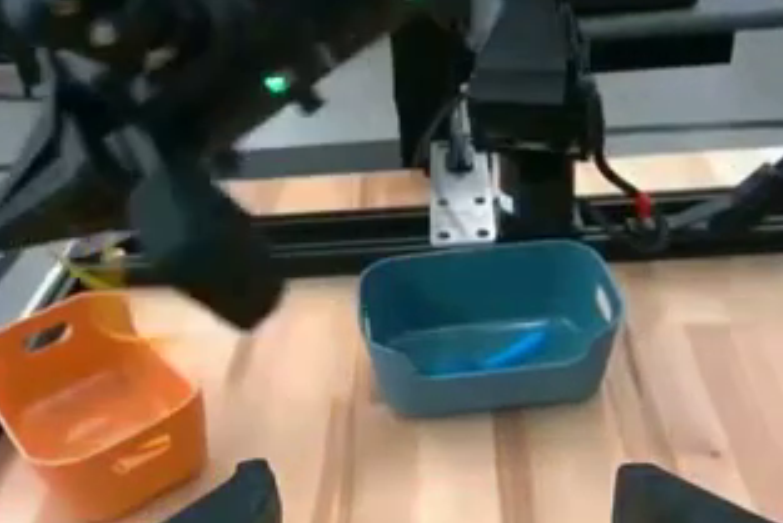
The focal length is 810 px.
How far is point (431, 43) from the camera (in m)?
0.791
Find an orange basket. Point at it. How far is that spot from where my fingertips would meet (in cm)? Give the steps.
Where the fingertips would meet: pixel (452, 497), depth: about 11.0 cm
Orange basket: pixel (83, 409), depth: about 52.9 cm
Ahead = object depth - fingertip depth = 52.9 - 11.0 = 41.9 cm
Right of the fingertips: about -20.2 cm
Down from the fingertips: about 1.6 cm
Straight-line distance = sqrt(ahead^2 + right^2 + down^2) = sqrt(41.9^2 + (-20.2)^2 + 1.6^2) = 46.5 cm
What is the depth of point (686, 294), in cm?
57.1
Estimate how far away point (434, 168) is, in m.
0.714
